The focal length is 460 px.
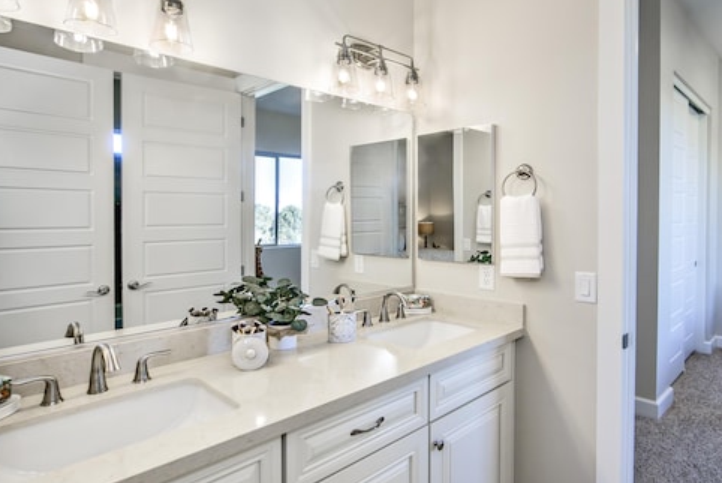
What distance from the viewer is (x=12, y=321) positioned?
128cm

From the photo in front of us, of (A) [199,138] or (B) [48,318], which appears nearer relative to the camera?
(B) [48,318]

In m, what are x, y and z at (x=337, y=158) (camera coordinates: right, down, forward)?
(-0.10, -0.38, 2.14)

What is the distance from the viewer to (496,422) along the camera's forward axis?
1.81 metres

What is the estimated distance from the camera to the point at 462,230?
7.15ft

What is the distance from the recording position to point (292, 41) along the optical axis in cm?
189

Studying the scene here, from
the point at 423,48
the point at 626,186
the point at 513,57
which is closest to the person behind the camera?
the point at 626,186

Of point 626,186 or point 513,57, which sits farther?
point 513,57

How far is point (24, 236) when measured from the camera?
1288 mm

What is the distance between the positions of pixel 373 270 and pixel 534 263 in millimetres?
773

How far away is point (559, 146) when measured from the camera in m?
1.79

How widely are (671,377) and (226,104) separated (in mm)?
3549

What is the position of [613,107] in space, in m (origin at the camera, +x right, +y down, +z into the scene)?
(0.91, -0.48, 1.63)

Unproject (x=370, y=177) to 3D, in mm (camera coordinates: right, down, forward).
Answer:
(53, -312, 2291)

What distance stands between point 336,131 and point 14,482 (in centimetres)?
165

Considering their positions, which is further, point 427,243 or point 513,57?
point 427,243

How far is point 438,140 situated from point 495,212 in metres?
0.48

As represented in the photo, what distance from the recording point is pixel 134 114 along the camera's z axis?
1485 mm

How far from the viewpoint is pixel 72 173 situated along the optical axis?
1.36 meters

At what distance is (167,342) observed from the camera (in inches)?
58.7

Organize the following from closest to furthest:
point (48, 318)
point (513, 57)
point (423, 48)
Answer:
1. point (48, 318)
2. point (513, 57)
3. point (423, 48)

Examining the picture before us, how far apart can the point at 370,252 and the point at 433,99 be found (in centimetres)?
81

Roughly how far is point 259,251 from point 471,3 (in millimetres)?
1456
